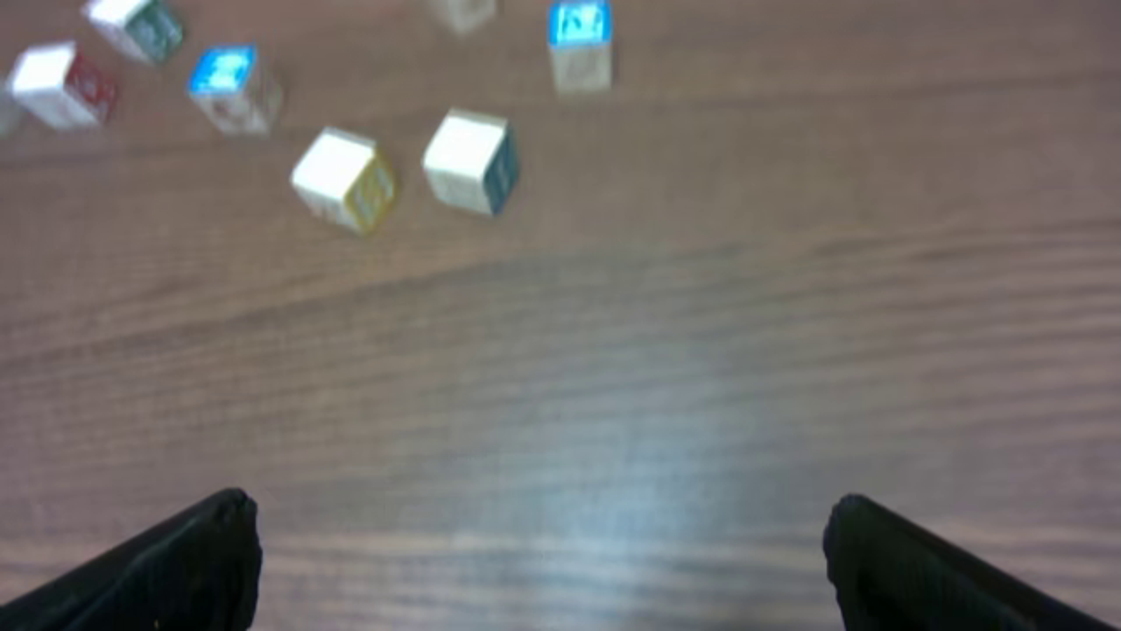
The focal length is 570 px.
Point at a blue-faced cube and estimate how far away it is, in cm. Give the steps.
Pixel: (473, 155)
Edge pixels: (460, 207), (484, 116)
Size in the image = √((484 − 460)² + (207 − 116)²) = 94 px
True size ≈ 4.4 cm
Depth = focal length × true size / size in the image = 570 × 4.4 / 94 = 26.7 cm
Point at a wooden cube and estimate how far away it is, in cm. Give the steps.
Pixel: (344, 183)
Edge pixels: (321, 216), (375, 143)
Size in the image = √((375 − 321)² + (216 − 143)²) = 91 px
True size ≈ 4.4 cm
Depth = focal length × true size / size in the image = 570 × 4.4 / 91 = 27.6 cm
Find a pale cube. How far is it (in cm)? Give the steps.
Pixel: (573, 79)
Edge pixels: (550, 46), (612, 46)
Size in the image = 612 − 550 = 62 px
True size ≈ 3.1 cm
Depth = focal length × true size / size in the image = 570 × 3.1 / 62 = 28.5 cm
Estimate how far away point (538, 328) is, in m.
0.248
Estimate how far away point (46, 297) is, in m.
0.285
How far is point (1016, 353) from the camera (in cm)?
21.9
